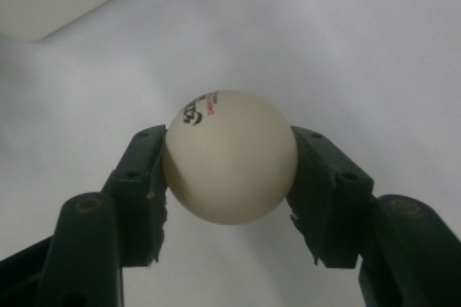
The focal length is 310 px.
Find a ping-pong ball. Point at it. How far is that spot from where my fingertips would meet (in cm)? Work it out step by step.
Where the fingertips would meet: pixel (220, 153), depth ≈ 11.2 cm
Ping-pong ball: pixel (231, 147), depth ≈ 6.9 cm
Forward = object depth - fingertip depth = 6.9 - 11.2 = -4.3 cm
Right of the fingertips ≈ -0.1 cm
Down from the fingertips ≈ -0.4 cm
Distance = √(forward² + right² + down²) = √((-4.3)² + (-0.1)² + (-0.4)²) = 4.3 cm
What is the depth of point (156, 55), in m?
0.200
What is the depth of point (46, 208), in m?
0.191
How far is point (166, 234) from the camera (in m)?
0.191
